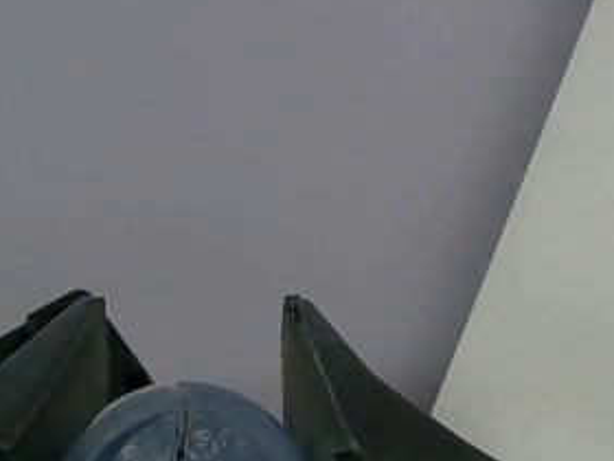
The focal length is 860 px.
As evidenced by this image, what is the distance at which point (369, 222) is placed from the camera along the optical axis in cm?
75.6

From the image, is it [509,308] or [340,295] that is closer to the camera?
[509,308]

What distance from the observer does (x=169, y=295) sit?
73.8 centimetres

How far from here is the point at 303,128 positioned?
74.7 cm

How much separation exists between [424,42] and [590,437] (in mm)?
395

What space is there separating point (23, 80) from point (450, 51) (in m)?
0.37

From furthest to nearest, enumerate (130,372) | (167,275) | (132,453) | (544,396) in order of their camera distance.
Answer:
(167,275) > (544,396) > (130,372) > (132,453)

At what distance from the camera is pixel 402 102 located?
2.479 feet

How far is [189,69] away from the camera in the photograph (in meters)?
0.73

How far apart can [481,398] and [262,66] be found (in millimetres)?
326

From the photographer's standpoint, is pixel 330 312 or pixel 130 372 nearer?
pixel 130 372

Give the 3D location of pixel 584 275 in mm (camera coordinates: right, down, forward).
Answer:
(171, 28, 553)

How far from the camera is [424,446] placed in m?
0.09

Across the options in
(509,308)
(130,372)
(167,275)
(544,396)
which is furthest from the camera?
(167,275)

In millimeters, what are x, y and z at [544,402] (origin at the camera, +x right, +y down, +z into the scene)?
(143, 104, 540)

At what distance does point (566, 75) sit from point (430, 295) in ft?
0.70

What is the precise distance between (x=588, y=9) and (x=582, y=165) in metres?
0.21

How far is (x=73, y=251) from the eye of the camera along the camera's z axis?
727 millimetres

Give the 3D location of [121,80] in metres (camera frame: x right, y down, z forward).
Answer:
(-0.159, -0.129, 0.726)

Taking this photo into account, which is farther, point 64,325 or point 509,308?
point 509,308

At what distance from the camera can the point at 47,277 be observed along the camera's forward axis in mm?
724

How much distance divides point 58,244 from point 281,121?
0.22m

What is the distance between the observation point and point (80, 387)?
120mm
